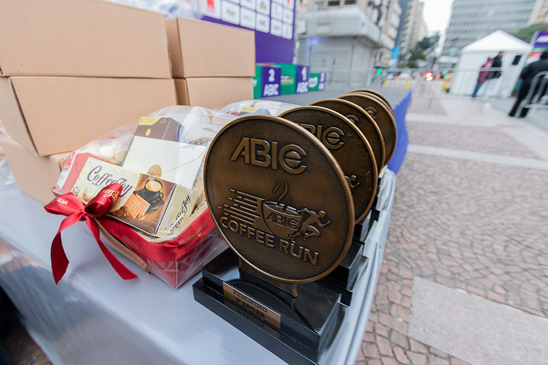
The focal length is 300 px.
Query: How far is pixel (80,106) from where the picture was taken?
Result: It's roughly 21.6 inches from the lens.
Query: Is the bronze medal trophy at pixel (289,224) farther from the camera than pixel (142,188)?
Result: no
Query: Depth comparison between the cellophane wrapped gift basket at pixel (146,193) and the circular bronze medallion at pixel (279,199): which is farther?
Result: The cellophane wrapped gift basket.
Query: Order pixel (119,53) and the cardboard box at pixel (209,49) by distance to the camera: which is closest?
Result: Closer: pixel (119,53)
Query: From where this photo was taken, how far away is pixel (12,79)?
Result: 17.7 inches or so.
